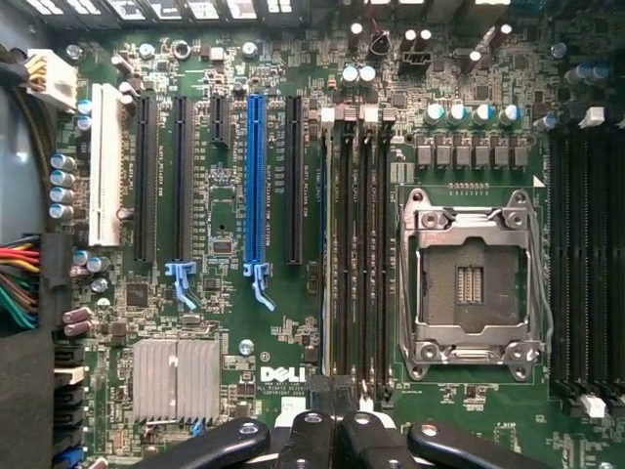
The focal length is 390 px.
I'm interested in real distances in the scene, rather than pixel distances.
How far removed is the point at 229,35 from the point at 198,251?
12.4 centimetres

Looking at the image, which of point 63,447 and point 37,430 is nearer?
point 37,430

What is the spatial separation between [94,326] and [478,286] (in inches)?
8.46

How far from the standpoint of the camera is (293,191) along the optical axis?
8.24 inches

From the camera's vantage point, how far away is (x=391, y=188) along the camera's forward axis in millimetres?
213

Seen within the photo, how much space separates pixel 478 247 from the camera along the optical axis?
0.208m

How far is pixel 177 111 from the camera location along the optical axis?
207 millimetres

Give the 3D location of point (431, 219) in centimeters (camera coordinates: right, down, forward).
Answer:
(6.4, -1.1, 20.7)

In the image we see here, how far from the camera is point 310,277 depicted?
213 mm

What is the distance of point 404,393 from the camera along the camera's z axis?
210 mm

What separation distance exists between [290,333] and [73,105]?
0.178m

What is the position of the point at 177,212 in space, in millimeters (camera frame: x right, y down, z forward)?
(-72, -14, 207)

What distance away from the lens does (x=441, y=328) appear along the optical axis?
205mm

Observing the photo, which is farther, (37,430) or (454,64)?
(454,64)

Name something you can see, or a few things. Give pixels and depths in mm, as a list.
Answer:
- motherboard [224, 322]: 213 mm

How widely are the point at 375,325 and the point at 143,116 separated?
0.170 m

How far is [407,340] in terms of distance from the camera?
207mm
